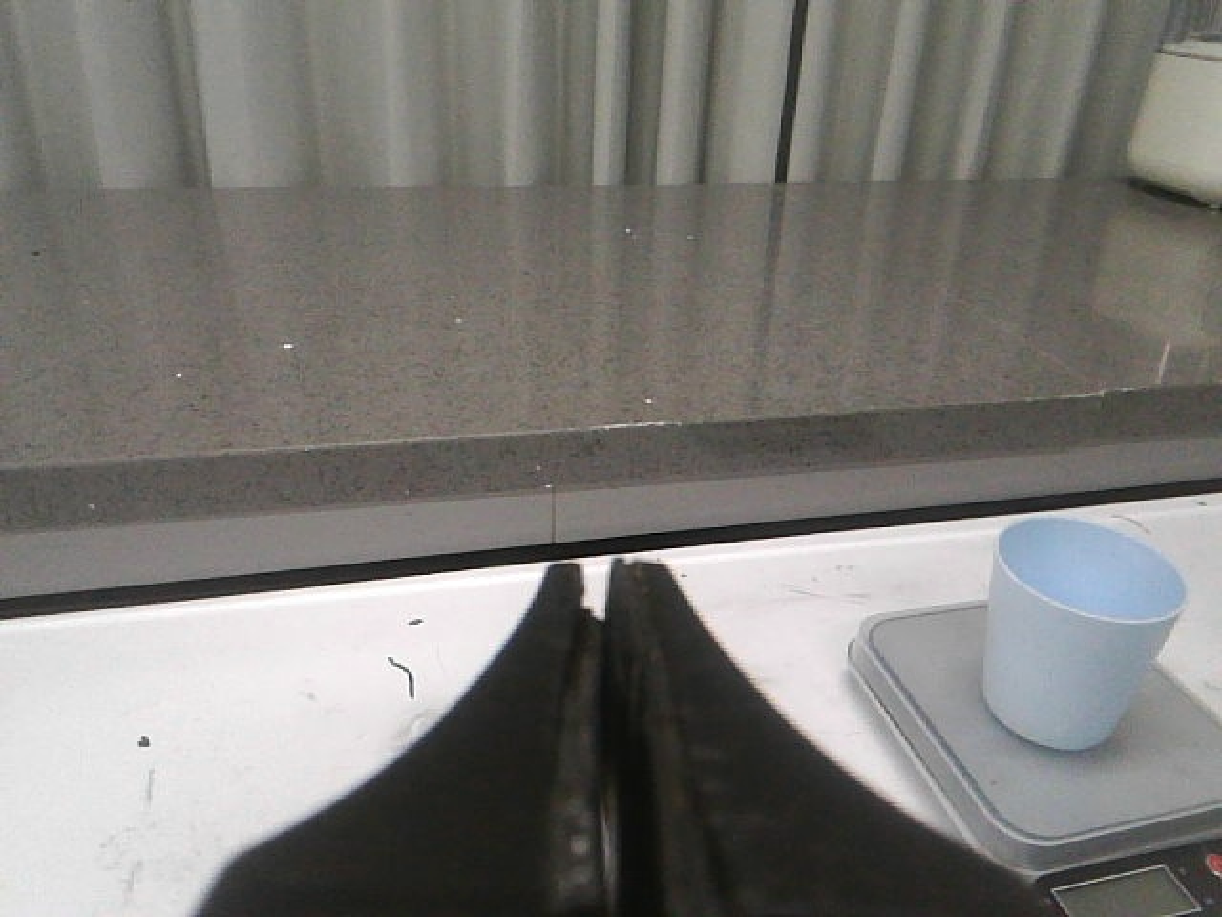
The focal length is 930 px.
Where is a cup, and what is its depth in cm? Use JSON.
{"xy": [1072, 686], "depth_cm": 39.4}
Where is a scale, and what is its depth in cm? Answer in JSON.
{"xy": [1114, 826], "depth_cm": 38.6}
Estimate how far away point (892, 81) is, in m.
1.18
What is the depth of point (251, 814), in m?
0.42
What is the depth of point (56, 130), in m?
1.05
